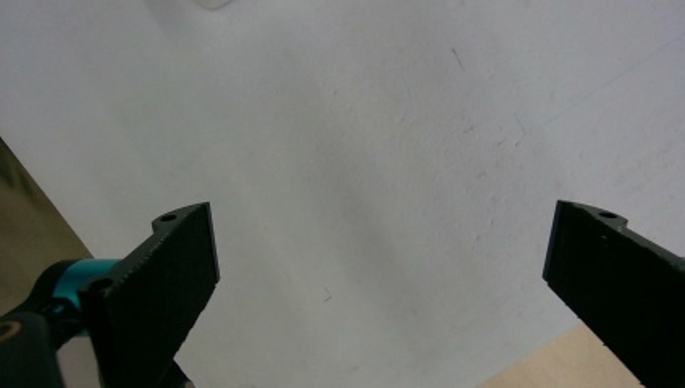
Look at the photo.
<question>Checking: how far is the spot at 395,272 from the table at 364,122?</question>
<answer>9.0 centimetres</answer>
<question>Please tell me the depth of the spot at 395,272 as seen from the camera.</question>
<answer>21.0 centimetres</answer>
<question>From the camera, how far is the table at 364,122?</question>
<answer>19.9 centimetres</answer>
